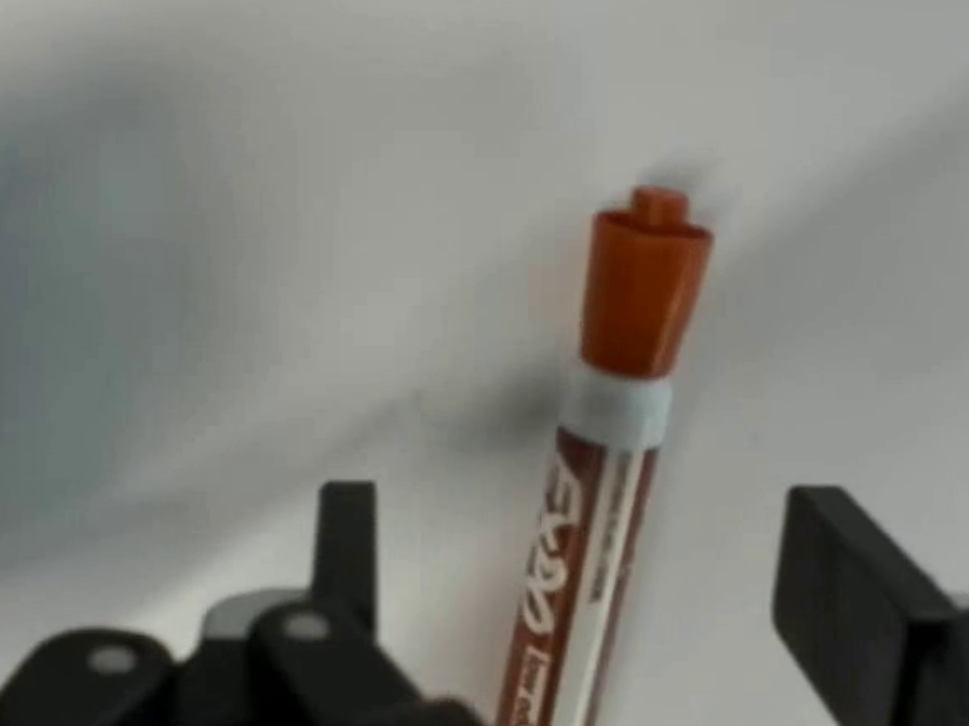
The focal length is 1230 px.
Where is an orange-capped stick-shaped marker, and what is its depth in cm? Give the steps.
Pixel: (604, 480)
Edge pixels: (547, 474), (649, 495)
Apparent span = √((649 − 547)² + (495 − 474)²) = 104 px
Actual span ≈ 1.8 cm
Depth = focal length × actual span ÷ apparent span = 1230 × 1.8 ÷ 104 = 21.3 cm
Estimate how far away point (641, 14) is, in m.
0.198
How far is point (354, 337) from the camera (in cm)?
20.5
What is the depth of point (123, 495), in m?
0.205
